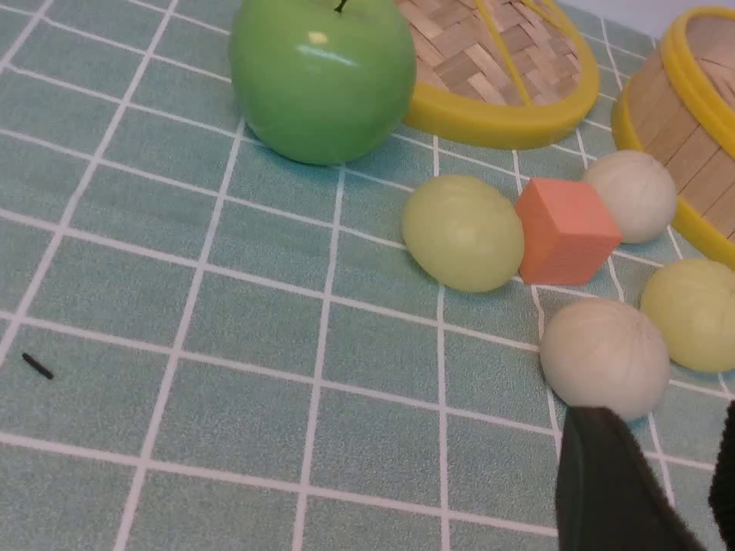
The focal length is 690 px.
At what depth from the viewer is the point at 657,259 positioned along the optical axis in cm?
36.5

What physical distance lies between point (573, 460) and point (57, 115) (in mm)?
257

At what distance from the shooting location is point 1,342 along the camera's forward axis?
218 millimetres

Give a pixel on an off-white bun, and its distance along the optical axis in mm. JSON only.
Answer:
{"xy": [602, 357], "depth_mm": 260}

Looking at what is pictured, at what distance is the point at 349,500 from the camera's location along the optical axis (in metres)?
0.221

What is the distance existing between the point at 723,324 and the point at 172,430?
0.232 metres

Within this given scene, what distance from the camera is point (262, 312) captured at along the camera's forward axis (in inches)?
10.09

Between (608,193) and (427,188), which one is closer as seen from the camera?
(427,188)

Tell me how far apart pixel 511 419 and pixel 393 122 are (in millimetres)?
134

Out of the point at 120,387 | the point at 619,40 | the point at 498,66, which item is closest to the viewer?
the point at 120,387

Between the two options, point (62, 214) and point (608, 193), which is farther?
point (608, 193)

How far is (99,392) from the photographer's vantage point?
218mm

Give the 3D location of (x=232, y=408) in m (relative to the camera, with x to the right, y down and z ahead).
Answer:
(-0.044, 0.043, 0.229)

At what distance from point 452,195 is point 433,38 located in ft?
0.416

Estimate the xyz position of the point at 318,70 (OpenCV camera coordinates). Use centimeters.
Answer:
(-1.9, -7.9, 27.0)

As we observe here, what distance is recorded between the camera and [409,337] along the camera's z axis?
0.272 m

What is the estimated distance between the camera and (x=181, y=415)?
0.221 metres

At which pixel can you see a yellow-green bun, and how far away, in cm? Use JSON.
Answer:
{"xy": [703, 314], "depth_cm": 29.7}

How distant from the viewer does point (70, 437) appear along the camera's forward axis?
206mm
